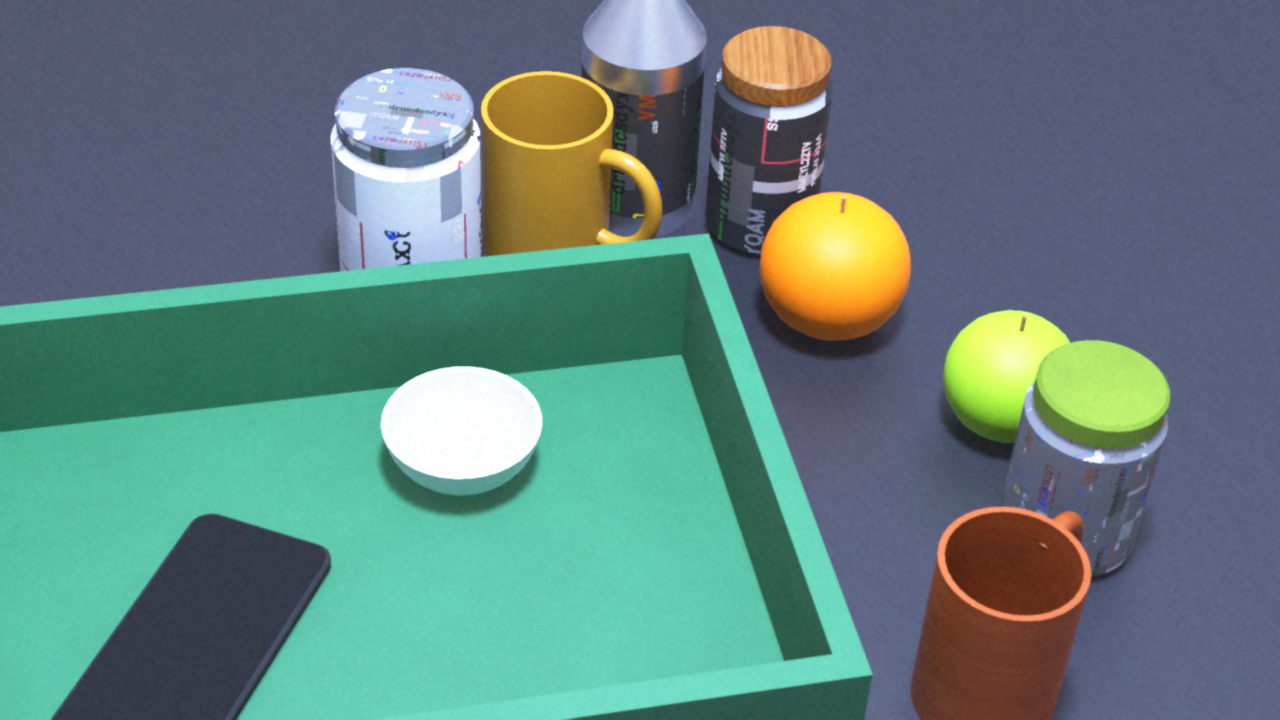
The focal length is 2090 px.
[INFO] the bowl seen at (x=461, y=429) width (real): 79 mm
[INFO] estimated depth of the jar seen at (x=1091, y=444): 968 mm
